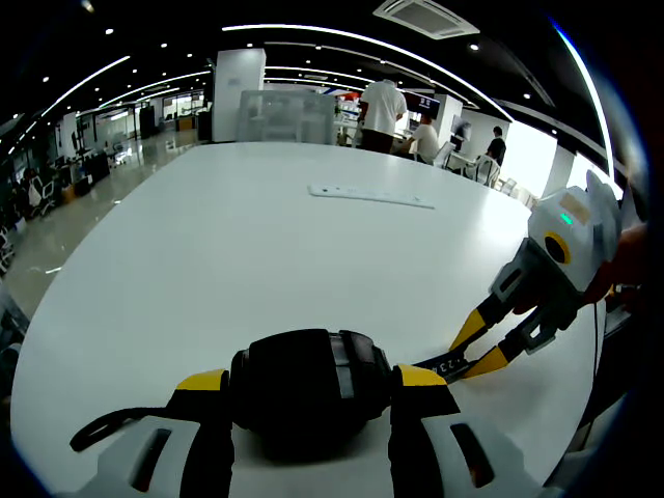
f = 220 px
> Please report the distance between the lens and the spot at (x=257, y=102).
I'd say 31.8 inches.
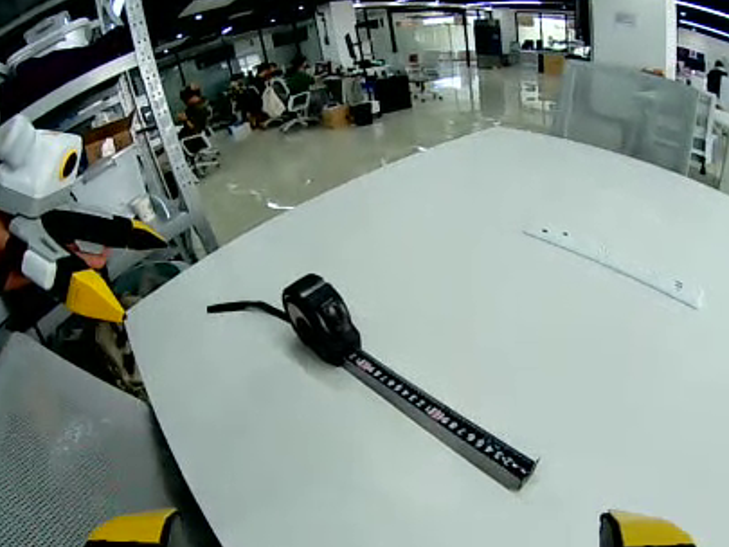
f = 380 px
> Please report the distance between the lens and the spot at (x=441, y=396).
I'd say 13.7 inches.
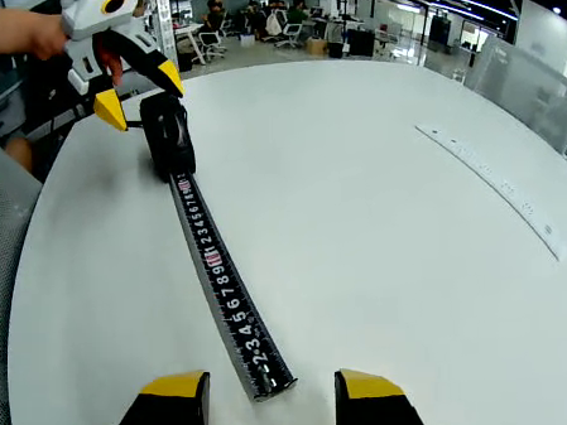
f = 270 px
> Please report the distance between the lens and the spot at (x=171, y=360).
I'd say 5.6 inches.
